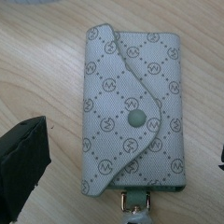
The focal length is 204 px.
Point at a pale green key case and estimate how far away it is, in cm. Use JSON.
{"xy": [132, 112], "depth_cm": 12.0}
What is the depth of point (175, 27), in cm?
15.7
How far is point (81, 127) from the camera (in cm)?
14.5
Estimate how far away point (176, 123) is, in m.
0.126
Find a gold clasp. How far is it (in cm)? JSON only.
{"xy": [135, 200], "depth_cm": 12.5}
